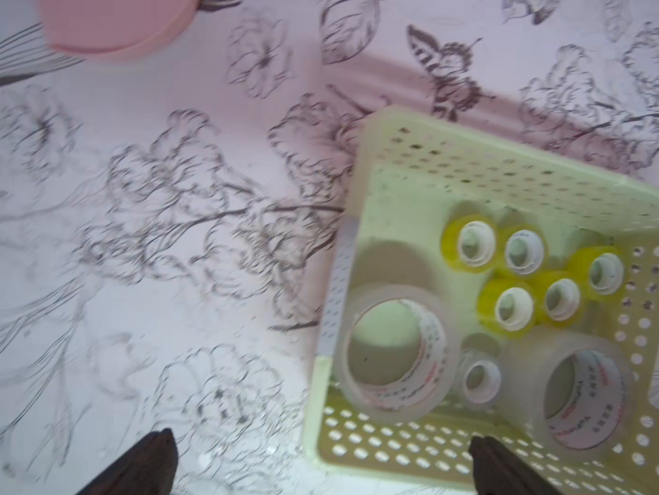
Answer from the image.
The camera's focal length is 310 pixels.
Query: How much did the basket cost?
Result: The photo can't tell me that.
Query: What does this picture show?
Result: It shows rolls of tape in a light plastic basket on a floral-patterned surface, seen from above.
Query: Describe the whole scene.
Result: A pale yellow-green plastic basket with holes in its sides holds several rolls of tape, some large and clear and some small and yellow. It sits on a white surface printed with grey flowers and branches. Part of a pink object shows at the top left, and two dark gripper tips show at the bottom edge.
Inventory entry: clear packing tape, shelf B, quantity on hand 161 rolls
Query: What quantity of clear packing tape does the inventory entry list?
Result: 161 rolls
Query: How far does the TCP still need to travel forward to reach the level of the storage box at (494, 164) in cm?
Result: 15.9 centimetres
